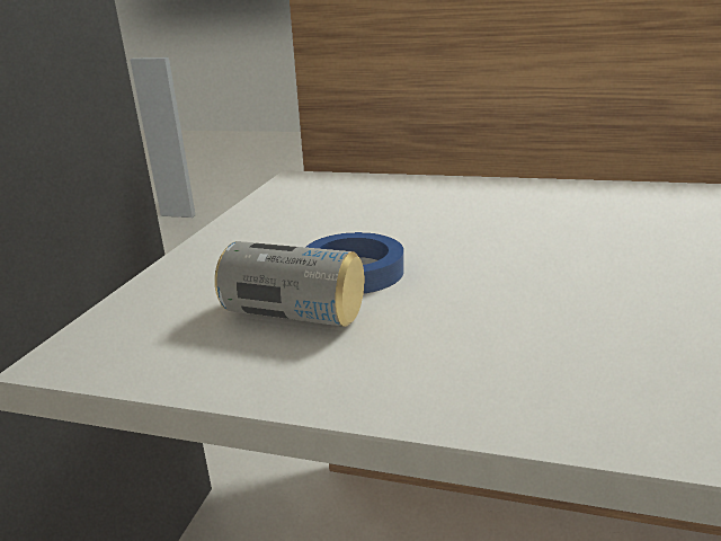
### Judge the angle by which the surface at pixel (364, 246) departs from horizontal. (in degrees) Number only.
90

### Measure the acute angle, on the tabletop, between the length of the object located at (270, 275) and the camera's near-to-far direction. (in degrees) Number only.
70

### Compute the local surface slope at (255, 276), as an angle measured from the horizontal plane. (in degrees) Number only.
59

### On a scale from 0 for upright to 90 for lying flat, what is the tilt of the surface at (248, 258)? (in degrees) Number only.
59

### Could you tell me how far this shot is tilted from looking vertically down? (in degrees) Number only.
65

